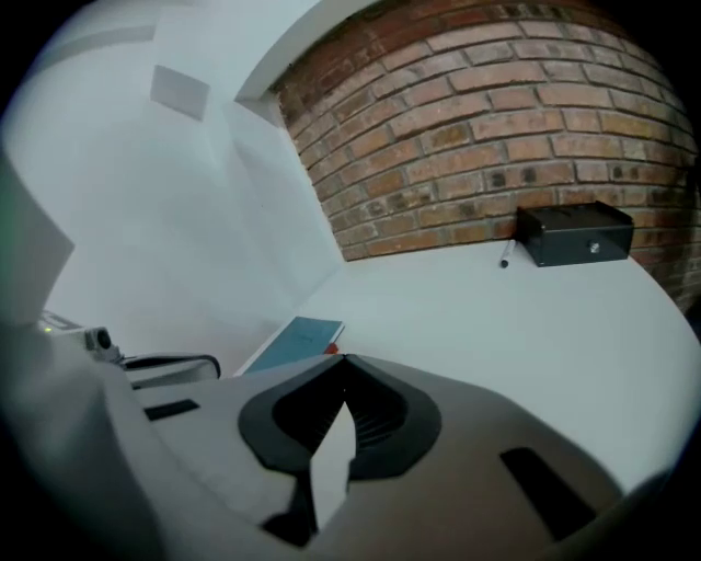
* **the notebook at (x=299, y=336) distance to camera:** 30.8 centimetres
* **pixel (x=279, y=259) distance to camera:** 43.8 centimetres
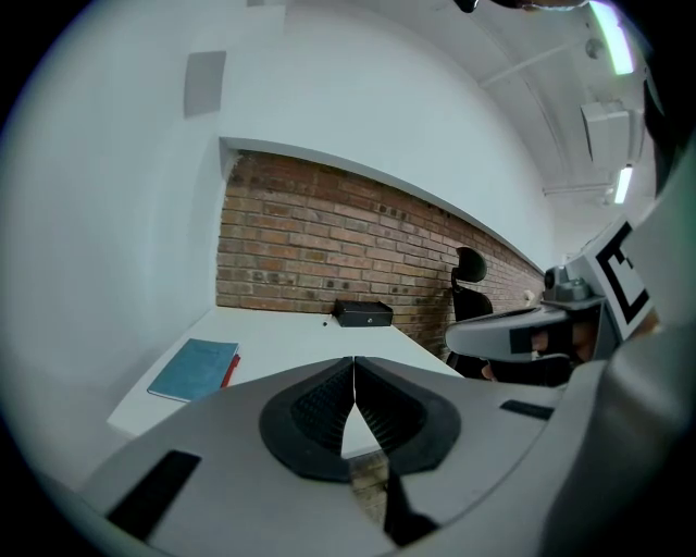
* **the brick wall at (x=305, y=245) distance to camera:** 70.1 centimetres
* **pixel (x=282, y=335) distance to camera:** 50.8 centimetres
